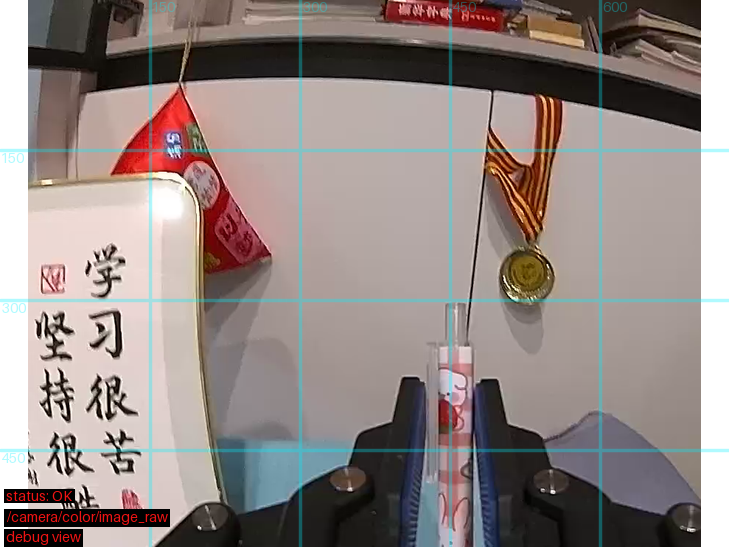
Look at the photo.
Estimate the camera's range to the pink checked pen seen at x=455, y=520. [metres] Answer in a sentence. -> The camera's distance to the pink checked pen seen at x=455, y=520 comes out to 0.105 m.
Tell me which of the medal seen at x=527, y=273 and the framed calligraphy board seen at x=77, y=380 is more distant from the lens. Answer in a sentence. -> Of the medal seen at x=527, y=273 and the framed calligraphy board seen at x=77, y=380, the camera is farther from the medal.
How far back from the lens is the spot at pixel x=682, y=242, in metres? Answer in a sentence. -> The camera sees the spot at pixel x=682, y=242 at a depth of 0.456 m.
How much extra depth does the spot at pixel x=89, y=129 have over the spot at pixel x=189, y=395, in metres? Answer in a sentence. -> Compared with the spot at pixel x=189, y=395, the spot at pixel x=89, y=129 is farther from the lens by 0.259 m.
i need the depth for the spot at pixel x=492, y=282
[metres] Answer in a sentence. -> The spot at pixel x=492, y=282 lies at roughly 0.498 m from the camera.
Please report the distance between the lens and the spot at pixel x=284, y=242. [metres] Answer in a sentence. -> Seen from the camera, the spot at pixel x=284, y=242 lies at a depth of 0.505 m.
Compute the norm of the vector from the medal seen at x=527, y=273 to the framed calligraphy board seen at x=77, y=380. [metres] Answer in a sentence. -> The Euclidean distance from the medal seen at x=527, y=273 to the framed calligraphy board seen at x=77, y=380 measures 0.434 m.
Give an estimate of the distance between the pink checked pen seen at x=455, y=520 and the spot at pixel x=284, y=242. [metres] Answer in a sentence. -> The 3D distance between the pink checked pen seen at x=455, y=520 and the spot at pixel x=284, y=242 comes to 0.428 m.
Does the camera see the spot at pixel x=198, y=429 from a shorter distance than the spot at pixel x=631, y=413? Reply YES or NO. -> YES.
